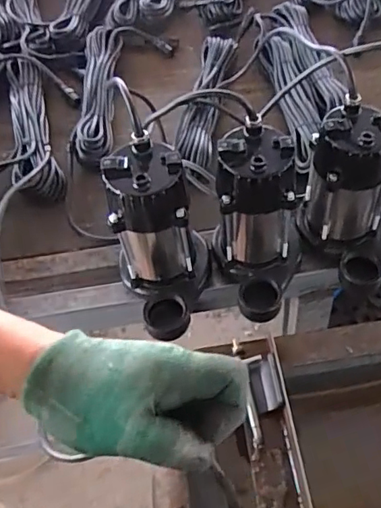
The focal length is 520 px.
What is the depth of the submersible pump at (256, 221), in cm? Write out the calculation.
Edge pixels: (258, 120), (256, 322)
True span ≈ 24.4 cm
Apparent span = √((258 - 256)² + (322 - 120)²) = 202 px
Depth = focal length · true span / apparent span = 520 · 24.4 / 202 = 62.8 cm
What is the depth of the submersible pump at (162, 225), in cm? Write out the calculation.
Edge pixels: (127, 144), (185, 333)
True span ≈ 24.6 cm
Apparent span = √((185 - 127)² + (333 - 144)²) = 198 px
Depth = focal length · true span / apparent span = 520 · 24.6 / 198 = 64.6 cm
